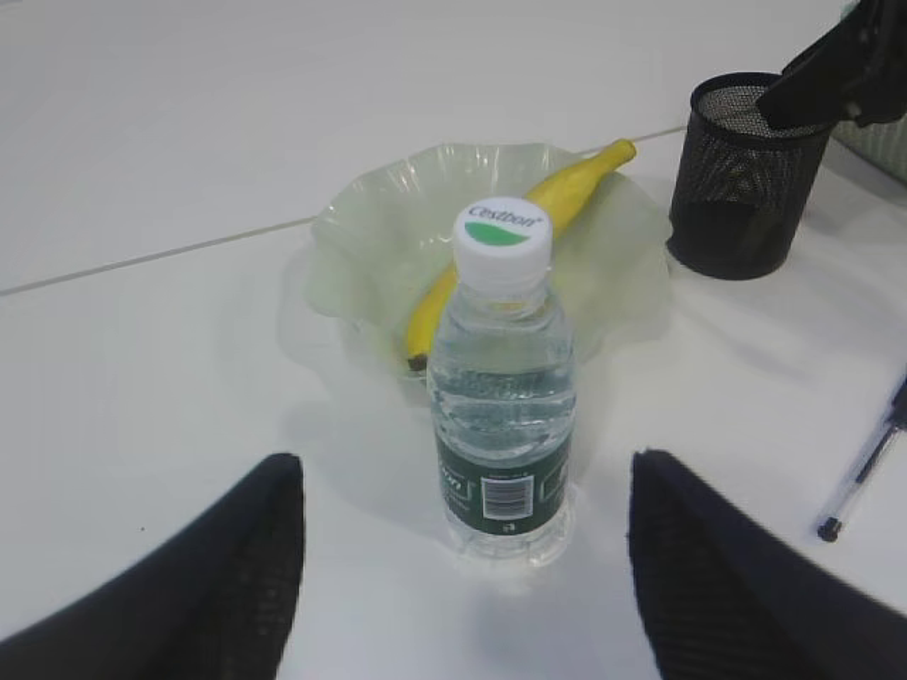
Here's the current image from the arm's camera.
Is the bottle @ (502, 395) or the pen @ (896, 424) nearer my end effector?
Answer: The bottle.
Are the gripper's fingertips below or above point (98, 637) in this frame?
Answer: Above.
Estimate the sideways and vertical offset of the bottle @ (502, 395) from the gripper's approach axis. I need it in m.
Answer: 0.014m right, 0.044m down.
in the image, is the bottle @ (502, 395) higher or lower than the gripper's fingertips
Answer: Higher.
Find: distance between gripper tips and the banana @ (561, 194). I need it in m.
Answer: 0.344m.
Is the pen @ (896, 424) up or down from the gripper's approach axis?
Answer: Down.
